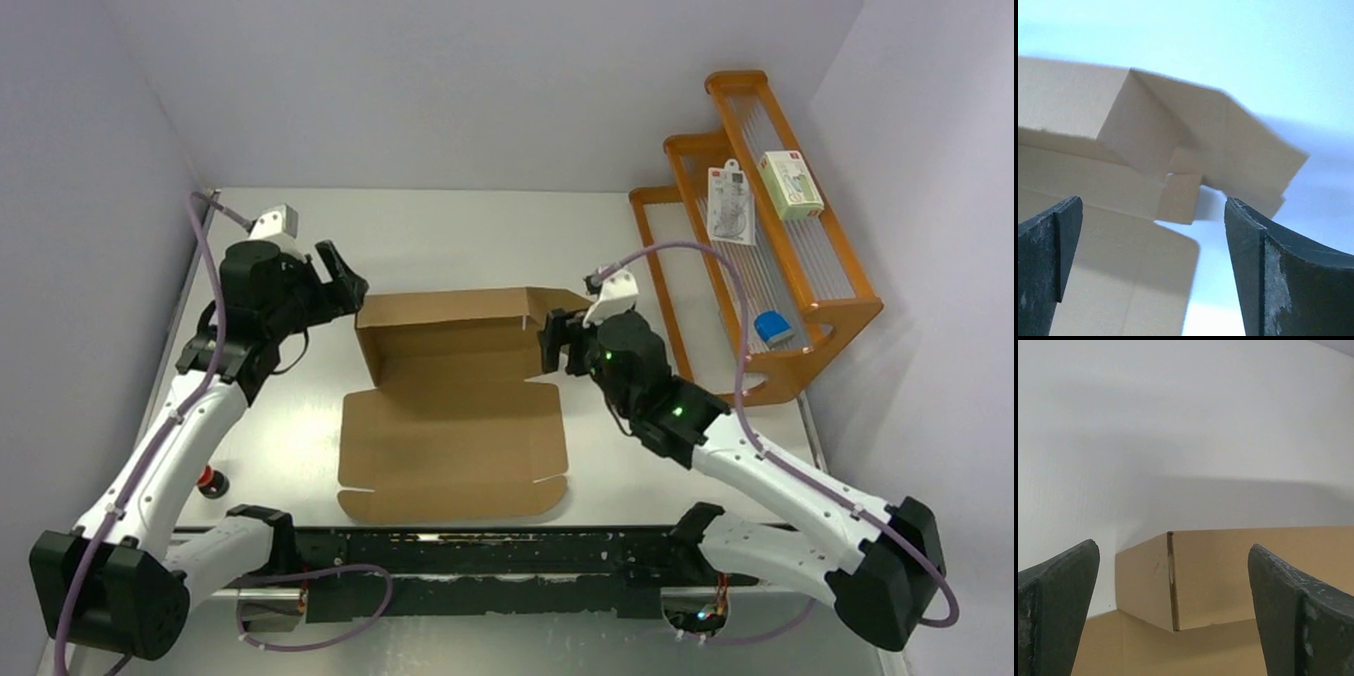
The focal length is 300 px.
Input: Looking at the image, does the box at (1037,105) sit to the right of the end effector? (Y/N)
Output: N.
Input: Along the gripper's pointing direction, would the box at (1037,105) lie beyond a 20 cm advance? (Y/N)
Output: N.
